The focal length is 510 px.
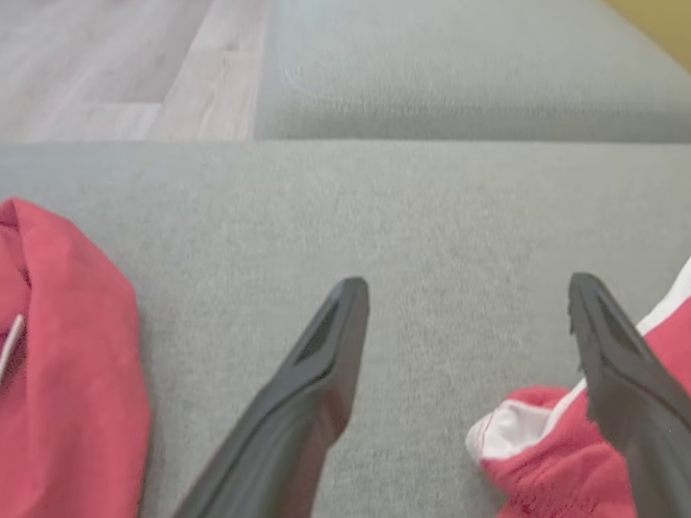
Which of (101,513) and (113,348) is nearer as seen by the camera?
(101,513)

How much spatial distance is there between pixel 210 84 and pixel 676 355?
1.262 metres

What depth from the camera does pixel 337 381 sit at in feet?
0.288

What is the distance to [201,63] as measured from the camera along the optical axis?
4.483 ft

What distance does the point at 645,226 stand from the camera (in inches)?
11.43

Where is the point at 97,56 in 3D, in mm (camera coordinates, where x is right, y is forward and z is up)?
(-592, 1373, 494)

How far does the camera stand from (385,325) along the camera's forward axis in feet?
0.790

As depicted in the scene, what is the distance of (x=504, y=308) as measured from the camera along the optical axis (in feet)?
0.801

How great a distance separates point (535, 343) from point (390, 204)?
13.0 centimetres

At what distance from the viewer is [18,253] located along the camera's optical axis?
22.9cm

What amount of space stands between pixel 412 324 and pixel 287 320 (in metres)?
0.057

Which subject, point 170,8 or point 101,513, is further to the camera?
point 170,8

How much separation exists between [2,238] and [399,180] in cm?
20.4

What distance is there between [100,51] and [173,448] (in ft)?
4.715

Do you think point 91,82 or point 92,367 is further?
point 91,82

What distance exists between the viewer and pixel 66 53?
1381 mm

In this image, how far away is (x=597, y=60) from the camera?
56.0 cm

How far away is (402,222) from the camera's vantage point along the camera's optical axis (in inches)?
11.84

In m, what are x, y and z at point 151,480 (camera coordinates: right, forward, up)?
(-0.066, 0.197, -0.077)

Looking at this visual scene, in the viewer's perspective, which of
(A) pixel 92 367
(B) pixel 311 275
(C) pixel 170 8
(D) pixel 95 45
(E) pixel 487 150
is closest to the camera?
(A) pixel 92 367

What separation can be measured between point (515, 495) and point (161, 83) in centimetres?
130.6

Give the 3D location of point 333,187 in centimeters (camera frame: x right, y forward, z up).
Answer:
(-0.7, 33.1, 4.5)

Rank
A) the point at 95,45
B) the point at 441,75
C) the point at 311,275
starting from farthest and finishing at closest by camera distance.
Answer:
the point at 95,45 → the point at 441,75 → the point at 311,275
